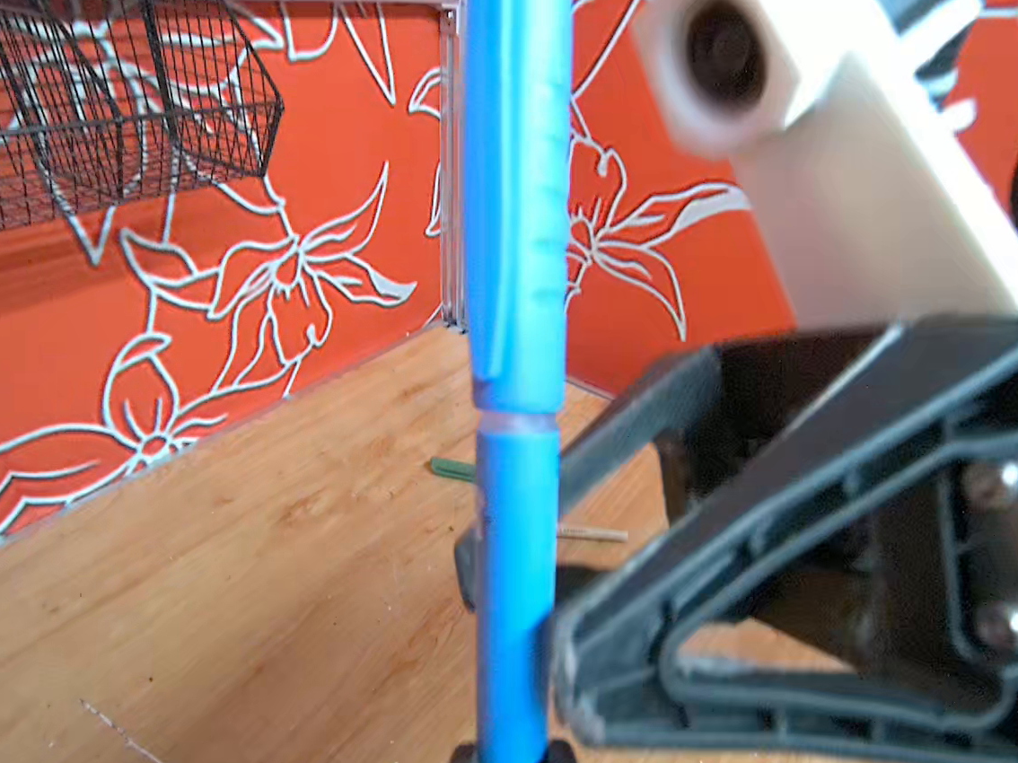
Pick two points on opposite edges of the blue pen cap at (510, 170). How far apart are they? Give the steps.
Real size ≈ 1.4 cm
Edge pixels: (463, 170), (568, 172)
Apparent size = √((568 - 463)² + (172 - 170)²) = 105 px
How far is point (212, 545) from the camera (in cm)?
53.2
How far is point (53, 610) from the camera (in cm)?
47.0
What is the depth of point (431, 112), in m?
0.79
